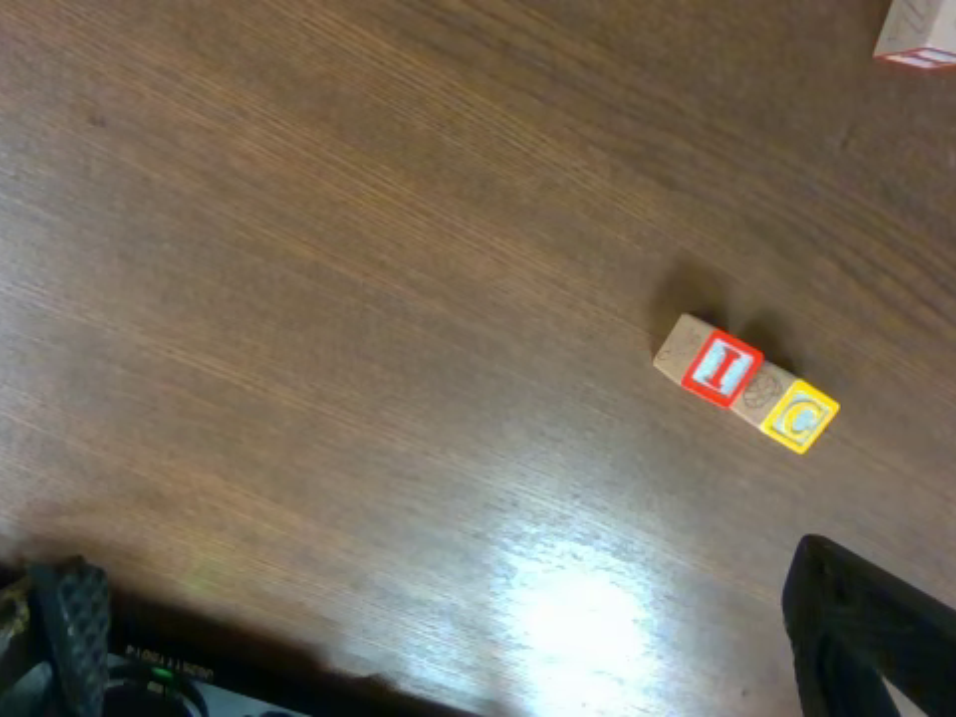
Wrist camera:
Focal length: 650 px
**Question:** How far left or right of the fingertips is the block at (941, 32)?
**Answer:** To be in line with the block at (941, 32), the fingertips should slide 21 cm right.

**Question:** Relative to the claw's center line in the wrist camera, how far up or down is the block at (941, 32)?
**Answer:** In the wrist view, the vertical jog that puts the tool tip in line with the block at (941, 32) is 8 cm up.

**Question:** The block at (941, 32): still ahead of the fingertips after they advance 9 cm in the direction they face? Reply YES or NO.
**Answer:** YES

